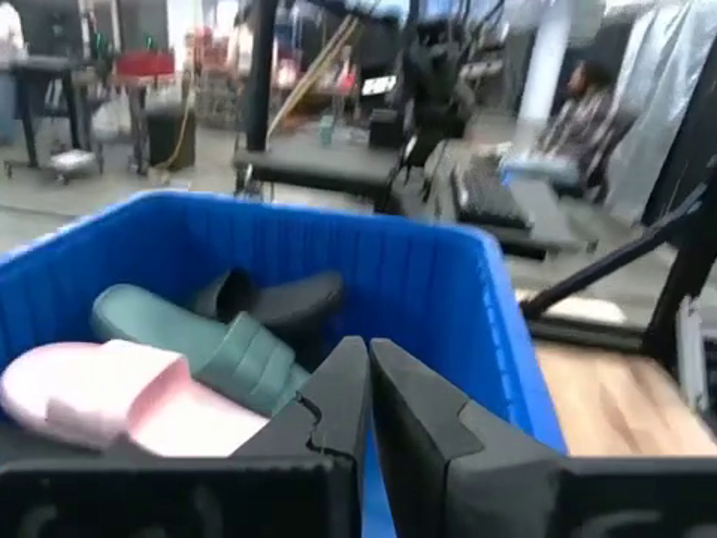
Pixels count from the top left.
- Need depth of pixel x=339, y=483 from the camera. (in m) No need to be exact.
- approximately 0.03 m
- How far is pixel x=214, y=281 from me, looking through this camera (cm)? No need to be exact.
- approximately 61 cm
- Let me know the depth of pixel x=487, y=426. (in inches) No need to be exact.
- approximately 3 in
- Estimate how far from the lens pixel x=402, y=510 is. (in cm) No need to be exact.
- approximately 8 cm
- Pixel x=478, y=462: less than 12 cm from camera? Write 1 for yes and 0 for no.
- 1
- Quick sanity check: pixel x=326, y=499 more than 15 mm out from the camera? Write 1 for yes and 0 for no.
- 1
